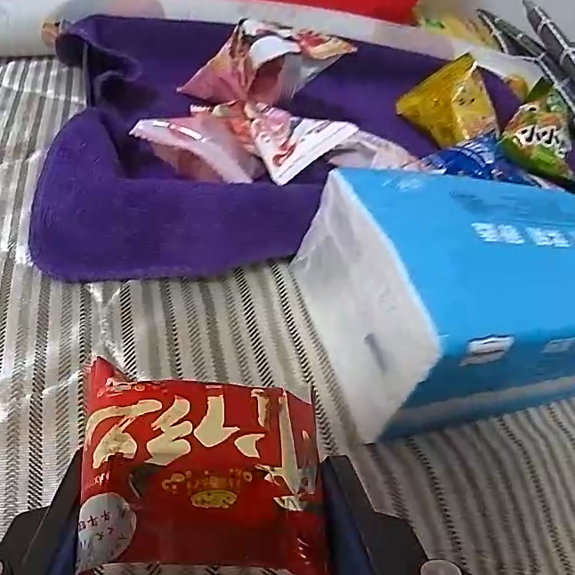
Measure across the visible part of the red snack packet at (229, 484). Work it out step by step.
True size ≈ 4.6 cm
Edges: (82, 472), (321, 492)
Size in pixels = √((321 − 82)² + (492 − 472)²) = 240 px
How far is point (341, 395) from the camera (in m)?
0.193
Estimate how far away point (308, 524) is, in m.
0.096
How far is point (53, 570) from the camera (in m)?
0.078
